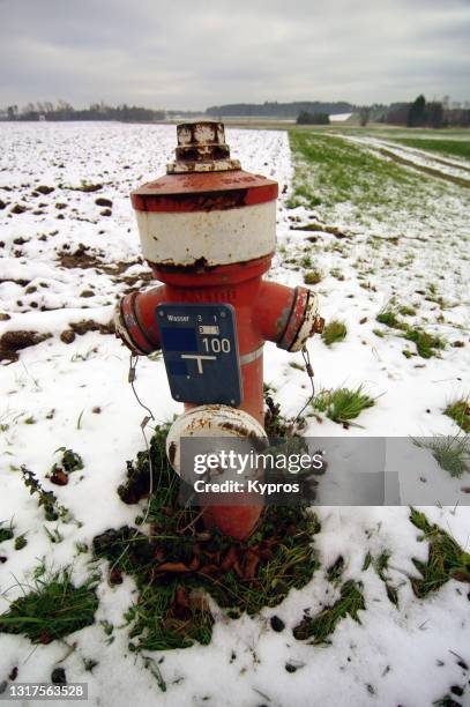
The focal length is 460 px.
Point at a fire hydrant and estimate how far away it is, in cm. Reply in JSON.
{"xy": [213, 295], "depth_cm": 104.1}
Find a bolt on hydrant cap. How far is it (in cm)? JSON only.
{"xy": [202, 149], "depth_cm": 98.0}
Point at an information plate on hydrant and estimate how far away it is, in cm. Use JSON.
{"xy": [201, 352], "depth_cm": 109.8}
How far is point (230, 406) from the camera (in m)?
1.172
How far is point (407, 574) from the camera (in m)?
1.262
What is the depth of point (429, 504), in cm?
142.9
